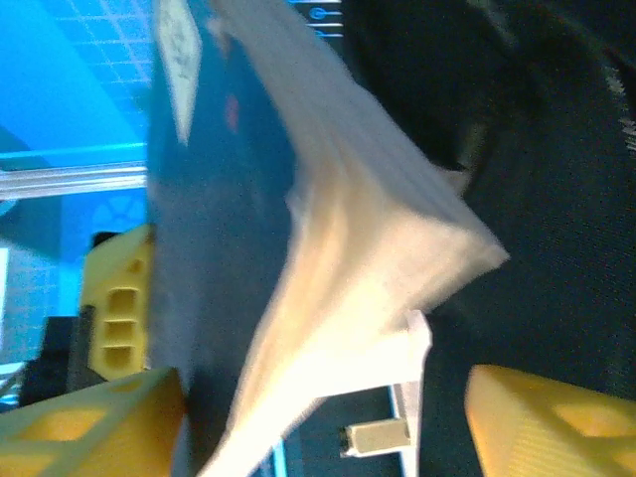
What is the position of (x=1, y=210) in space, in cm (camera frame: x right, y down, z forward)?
(-63.2, -6.4, 76.4)

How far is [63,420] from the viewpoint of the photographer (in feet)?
0.234

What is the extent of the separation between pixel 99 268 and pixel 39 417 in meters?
0.094

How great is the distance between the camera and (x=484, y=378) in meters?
0.084

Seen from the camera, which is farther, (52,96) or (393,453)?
(393,453)

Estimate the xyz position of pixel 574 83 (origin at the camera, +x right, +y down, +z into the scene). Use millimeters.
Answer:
(83, -52, 125)

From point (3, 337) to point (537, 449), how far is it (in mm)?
897

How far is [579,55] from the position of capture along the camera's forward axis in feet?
0.398

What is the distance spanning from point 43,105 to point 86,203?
0.234 metres

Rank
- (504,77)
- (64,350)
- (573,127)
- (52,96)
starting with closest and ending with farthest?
(573,127) < (504,77) < (64,350) < (52,96)

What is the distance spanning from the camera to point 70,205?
780mm

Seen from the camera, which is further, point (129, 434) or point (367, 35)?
point (367, 35)

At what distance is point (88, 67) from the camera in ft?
1.758

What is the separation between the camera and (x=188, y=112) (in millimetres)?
107

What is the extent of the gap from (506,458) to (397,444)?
56.8cm

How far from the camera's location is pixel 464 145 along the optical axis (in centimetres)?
18.2

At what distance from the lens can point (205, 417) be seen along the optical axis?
0.084 metres

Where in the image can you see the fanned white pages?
(348, 298)
